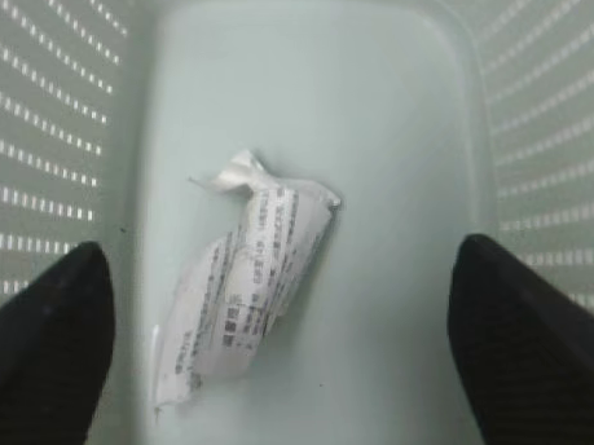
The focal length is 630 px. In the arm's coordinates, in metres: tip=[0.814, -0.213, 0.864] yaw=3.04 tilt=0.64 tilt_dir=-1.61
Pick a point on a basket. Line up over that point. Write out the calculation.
Basket: pixel (441, 44)
Spot straight below the gripper: (290, 289)
Gap right in the picture ≈ 0.050 m
Gap up in the picture ≈ 0.080 m
Picture right, in the arm's axes = (cos(yaw), sin(yaw)) = (cos(3.04), sin(3.04)) = (-0.995, 0.101)
Picture up, in the arm's axes = (-sin(yaw), cos(yaw)) = (-0.101, -0.995)
Move = gap right * picture right + gap up * picture up = 0.050 * (-0.995, 0.101) + 0.080 * (-0.101, -0.995) = (-0.058, -0.075) m
Target = tip + move = (0.814, -0.213) + (-0.058, -0.075) = (0.756, -0.288) m
Length of the move = sqrt((-0.058)^2 + (-0.075)^2) = 0.095 m
Lined up to begin with (within 0.02 m)? 0.095 >= 0.02, so no
